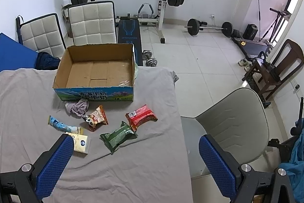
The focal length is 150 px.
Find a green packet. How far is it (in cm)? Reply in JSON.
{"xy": [118, 136], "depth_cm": 52.6}
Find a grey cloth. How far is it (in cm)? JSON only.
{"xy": [23, 97], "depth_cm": 59.7}
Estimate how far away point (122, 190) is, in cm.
41.7
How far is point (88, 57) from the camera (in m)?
0.710
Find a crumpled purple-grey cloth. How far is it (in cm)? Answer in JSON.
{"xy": [77, 107], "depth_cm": 57.1}
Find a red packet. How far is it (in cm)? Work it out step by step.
Position in the image: (141, 115)
Opposite edges: (129, 123), (152, 111)
Apparent size = √((152 − 129)² + (123 − 111)²) = 26 px
Real size ≈ 10.4 cm
Distance from the camera = focal length × real size / apparent size = 150 × 10.4 / 26 = 60.0 cm
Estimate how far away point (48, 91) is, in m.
0.626
